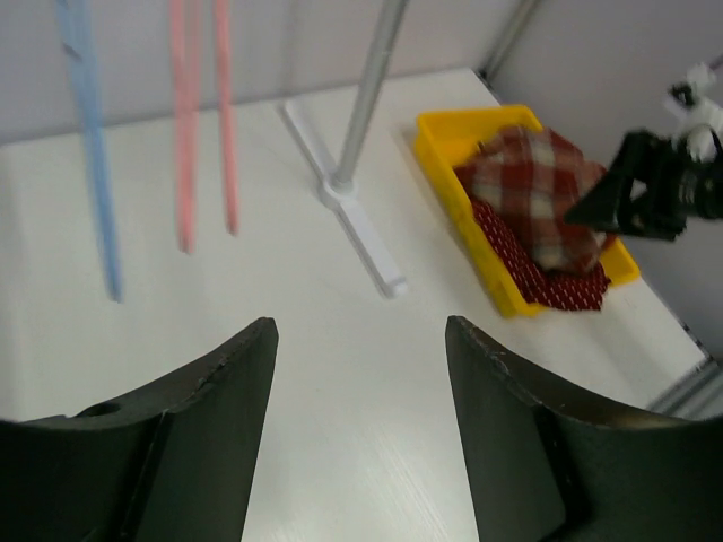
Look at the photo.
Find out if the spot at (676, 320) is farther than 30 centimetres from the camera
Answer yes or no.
Yes.
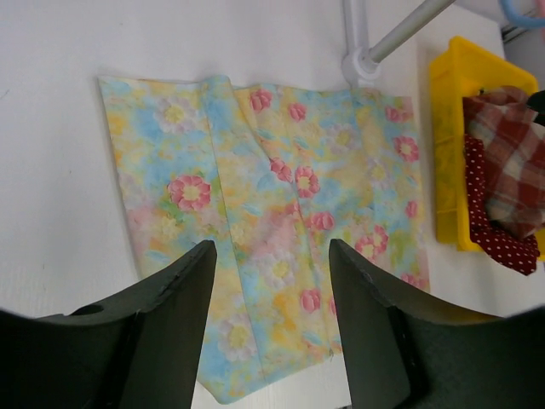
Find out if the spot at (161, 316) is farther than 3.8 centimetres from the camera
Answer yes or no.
Yes.
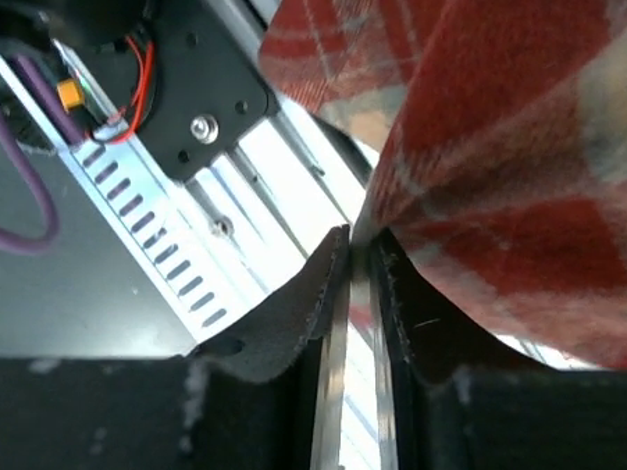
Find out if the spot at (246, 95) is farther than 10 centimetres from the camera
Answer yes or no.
Yes.
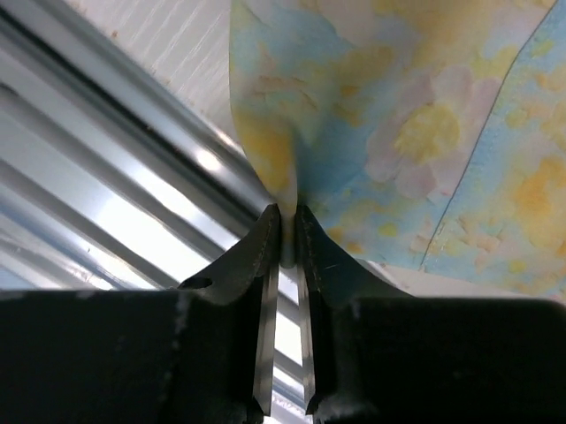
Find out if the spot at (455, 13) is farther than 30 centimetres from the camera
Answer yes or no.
No.
